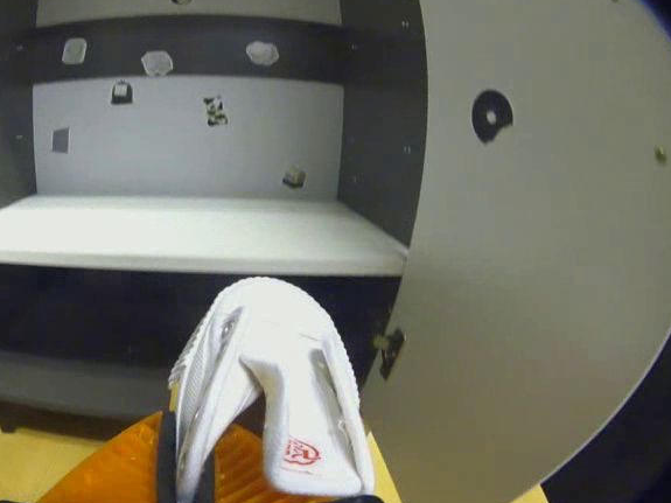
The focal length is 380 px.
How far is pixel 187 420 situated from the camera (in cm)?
11.1

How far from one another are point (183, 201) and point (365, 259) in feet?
0.96

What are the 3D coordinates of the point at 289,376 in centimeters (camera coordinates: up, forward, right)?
(-4.9, 12.4, -1.3)

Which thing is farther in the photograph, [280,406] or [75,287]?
[75,287]

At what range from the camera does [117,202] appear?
435 mm

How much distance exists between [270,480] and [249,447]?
0.02 meters

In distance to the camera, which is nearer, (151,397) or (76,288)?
(151,397)

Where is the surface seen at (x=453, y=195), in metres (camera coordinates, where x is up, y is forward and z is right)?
(0.048, 0.290, 0.100)

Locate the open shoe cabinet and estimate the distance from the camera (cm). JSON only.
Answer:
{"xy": [177, 233], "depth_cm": 33.6}

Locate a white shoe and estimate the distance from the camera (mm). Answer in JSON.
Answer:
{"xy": [278, 371], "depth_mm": 124}

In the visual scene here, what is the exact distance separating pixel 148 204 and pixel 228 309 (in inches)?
14.58

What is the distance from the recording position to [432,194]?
0.32 m

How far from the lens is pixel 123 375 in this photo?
36.6cm

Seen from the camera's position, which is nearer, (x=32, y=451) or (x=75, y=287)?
(x=32, y=451)

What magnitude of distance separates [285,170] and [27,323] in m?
0.48

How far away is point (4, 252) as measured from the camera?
0.749 ft

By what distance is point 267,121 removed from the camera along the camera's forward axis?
0.53 metres

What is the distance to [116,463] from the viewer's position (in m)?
0.08

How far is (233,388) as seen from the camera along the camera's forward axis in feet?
0.39
